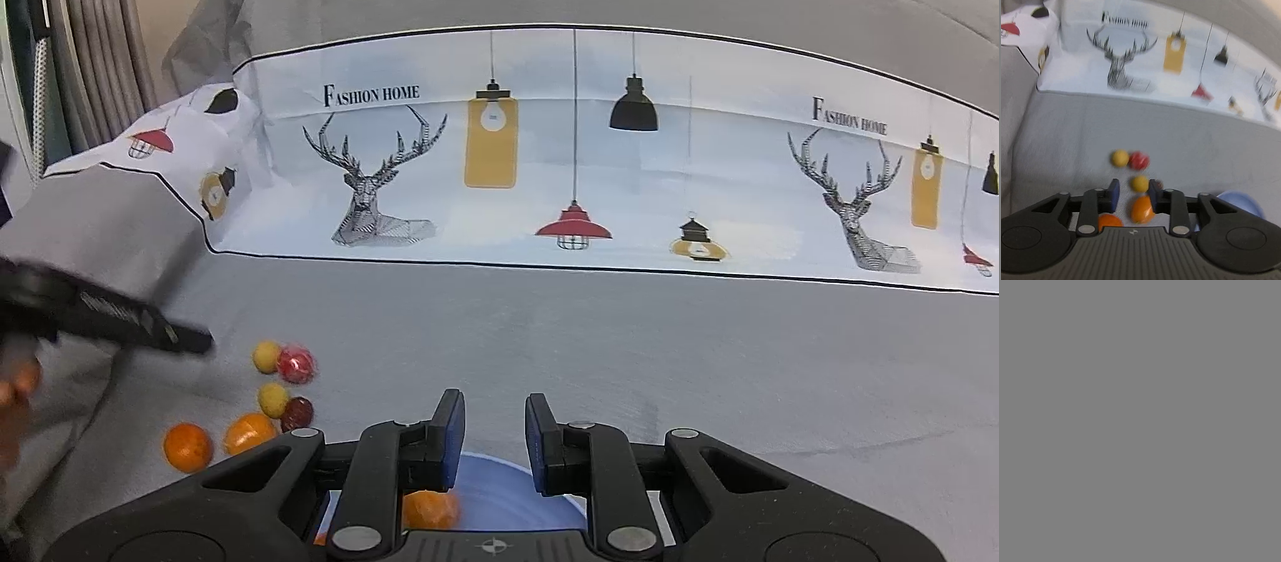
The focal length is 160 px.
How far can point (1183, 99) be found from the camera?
1.344 feet

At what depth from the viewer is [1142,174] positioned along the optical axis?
0.260m

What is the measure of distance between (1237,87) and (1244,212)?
0.573 meters

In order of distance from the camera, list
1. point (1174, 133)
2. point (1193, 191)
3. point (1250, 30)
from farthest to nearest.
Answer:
point (1250, 30), point (1174, 133), point (1193, 191)

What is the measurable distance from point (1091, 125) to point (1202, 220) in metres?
0.255

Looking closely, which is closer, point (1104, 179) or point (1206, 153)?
point (1104, 179)

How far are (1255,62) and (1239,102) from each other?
18.7 centimetres

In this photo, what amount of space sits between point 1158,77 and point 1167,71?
0.036 meters

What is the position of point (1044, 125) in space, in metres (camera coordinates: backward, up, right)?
(-0.256, 0.028, -0.176)

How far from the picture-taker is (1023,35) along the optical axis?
196 millimetres

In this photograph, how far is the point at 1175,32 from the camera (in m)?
0.374

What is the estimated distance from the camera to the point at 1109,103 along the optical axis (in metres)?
0.333

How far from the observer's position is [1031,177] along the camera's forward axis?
20.1cm

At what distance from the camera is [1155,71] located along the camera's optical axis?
416mm

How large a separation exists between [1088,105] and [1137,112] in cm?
10.2

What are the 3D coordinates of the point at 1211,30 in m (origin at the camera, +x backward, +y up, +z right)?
(-0.370, 0.334, 0.217)

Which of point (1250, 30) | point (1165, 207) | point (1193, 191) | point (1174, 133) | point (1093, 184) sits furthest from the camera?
point (1250, 30)

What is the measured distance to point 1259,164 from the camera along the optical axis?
0.352 meters

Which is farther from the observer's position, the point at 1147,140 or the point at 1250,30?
the point at 1250,30

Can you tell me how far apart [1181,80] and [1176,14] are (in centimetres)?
20.3

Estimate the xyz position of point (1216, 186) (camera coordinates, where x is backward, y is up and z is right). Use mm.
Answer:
(-282, -89, 149)

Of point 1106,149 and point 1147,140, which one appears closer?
point 1106,149

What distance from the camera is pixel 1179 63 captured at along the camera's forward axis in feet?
1.389
